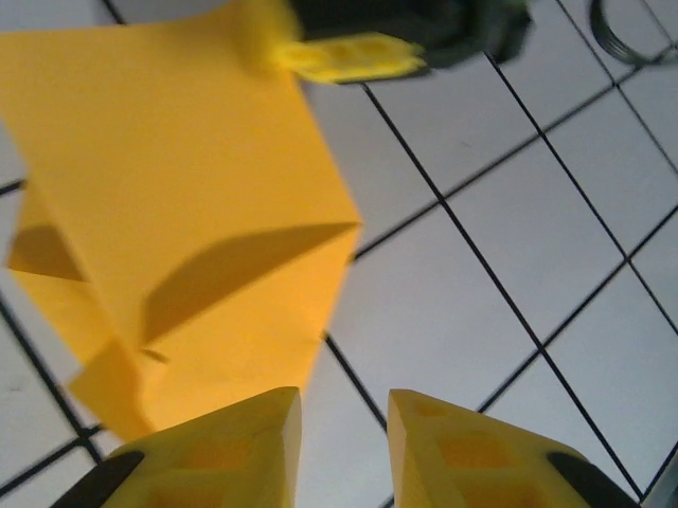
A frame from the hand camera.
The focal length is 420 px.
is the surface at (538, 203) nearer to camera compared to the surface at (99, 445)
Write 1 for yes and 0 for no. 0
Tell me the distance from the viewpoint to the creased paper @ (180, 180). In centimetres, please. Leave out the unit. 14.7
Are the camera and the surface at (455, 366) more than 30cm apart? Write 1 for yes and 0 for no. 0
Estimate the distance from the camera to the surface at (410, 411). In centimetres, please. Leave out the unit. 7.8
